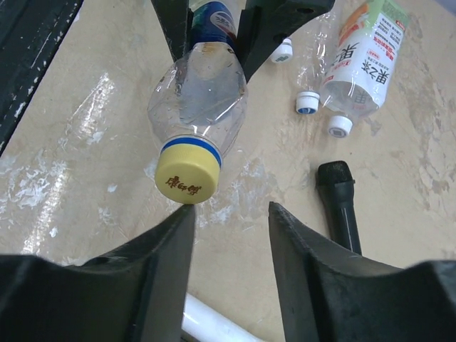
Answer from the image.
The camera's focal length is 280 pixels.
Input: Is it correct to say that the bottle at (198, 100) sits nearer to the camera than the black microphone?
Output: Yes
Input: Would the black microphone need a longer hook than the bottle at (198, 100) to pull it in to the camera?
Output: Yes
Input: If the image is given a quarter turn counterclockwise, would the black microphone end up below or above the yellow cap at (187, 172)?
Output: Above
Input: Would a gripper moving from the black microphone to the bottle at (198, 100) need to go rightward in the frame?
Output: No
